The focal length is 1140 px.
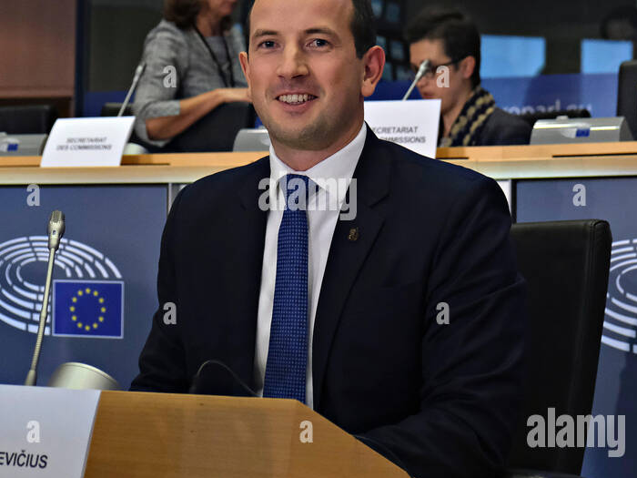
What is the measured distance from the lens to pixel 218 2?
12.3 ft

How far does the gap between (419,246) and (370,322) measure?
4.9 inches

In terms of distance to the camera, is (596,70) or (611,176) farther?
(596,70)

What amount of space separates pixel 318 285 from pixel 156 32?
92.8 inches

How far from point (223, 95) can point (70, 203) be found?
2.16ft

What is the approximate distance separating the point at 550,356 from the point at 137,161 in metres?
1.78

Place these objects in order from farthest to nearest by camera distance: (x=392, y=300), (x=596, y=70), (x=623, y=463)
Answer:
(x=596, y=70), (x=623, y=463), (x=392, y=300)

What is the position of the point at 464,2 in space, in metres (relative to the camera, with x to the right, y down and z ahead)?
(0.71, -1.14, 5.54)

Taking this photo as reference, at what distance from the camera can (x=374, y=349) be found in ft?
4.89

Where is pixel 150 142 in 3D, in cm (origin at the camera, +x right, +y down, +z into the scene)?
(-55, -32, 375)

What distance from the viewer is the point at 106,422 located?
92cm

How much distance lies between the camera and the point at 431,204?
1560mm

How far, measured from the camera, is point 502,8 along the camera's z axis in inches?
215

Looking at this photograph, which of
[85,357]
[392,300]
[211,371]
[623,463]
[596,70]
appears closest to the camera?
[211,371]

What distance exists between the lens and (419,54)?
387 centimetres

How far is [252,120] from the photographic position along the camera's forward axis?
4.54m

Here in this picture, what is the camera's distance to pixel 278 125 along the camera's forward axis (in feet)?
5.29

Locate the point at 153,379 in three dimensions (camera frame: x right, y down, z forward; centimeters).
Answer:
(-24, 20, 164)

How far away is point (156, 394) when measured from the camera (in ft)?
2.96

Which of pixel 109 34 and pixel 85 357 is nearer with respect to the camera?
pixel 85 357

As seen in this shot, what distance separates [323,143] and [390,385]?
37 centimetres

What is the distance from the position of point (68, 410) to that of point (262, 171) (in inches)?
35.6
